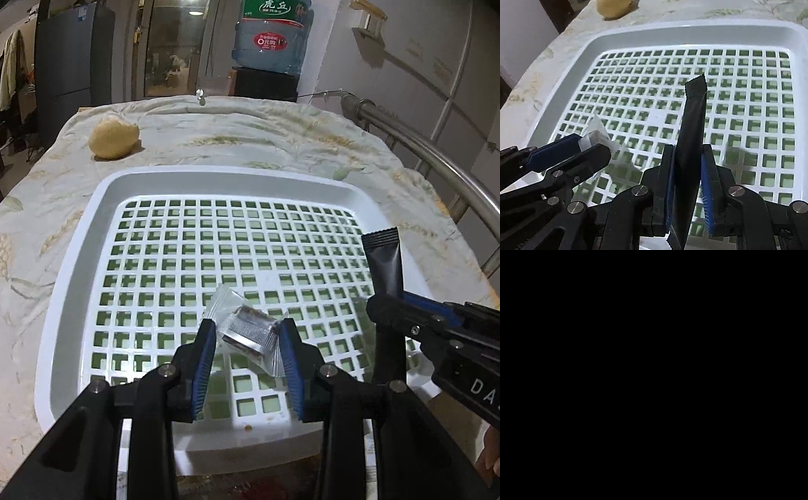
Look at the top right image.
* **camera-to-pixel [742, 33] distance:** 20.8 cm
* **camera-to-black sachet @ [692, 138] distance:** 11.0 cm
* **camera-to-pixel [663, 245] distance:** 14.0 cm
